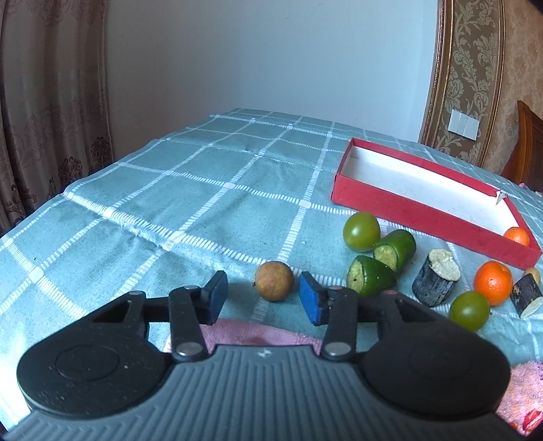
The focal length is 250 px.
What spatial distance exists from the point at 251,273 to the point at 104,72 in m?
1.00

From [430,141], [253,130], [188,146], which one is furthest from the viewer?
[430,141]

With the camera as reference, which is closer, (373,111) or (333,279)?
(333,279)

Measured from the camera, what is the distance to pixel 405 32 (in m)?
0.62

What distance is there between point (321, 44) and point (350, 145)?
57.2 centimetres

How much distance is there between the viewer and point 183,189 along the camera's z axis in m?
0.28

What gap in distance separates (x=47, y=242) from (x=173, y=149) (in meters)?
0.25

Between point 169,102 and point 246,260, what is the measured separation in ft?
2.80

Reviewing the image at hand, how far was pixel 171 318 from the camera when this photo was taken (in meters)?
0.07

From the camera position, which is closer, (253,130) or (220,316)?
(220,316)

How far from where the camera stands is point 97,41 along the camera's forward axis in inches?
24.52

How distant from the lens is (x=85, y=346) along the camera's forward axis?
0.05m

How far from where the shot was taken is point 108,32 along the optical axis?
0.64 metres

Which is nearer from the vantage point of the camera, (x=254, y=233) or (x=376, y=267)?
(x=376, y=267)

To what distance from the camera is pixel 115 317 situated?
7.8 cm

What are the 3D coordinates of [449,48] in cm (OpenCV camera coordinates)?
(66.1, -59.3, 56.6)

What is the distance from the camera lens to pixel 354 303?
0.09 m

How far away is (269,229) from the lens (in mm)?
228

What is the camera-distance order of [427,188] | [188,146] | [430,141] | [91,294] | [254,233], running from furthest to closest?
[430,141] > [188,146] > [427,188] > [254,233] > [91,294]

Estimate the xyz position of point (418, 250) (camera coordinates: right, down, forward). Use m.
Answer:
(0.153, 0.035, 0.216)

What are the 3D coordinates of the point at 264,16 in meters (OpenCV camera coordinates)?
(0.002, -0.671, 0.661)

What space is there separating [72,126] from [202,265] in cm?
86.9

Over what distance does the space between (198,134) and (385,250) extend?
1.277 ft
